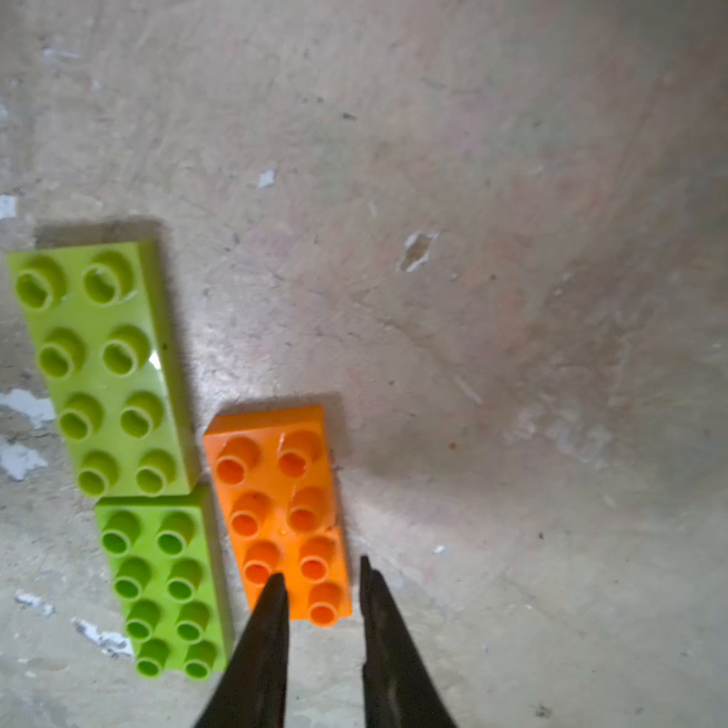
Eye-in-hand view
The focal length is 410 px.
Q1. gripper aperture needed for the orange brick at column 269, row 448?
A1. 3.0 cm

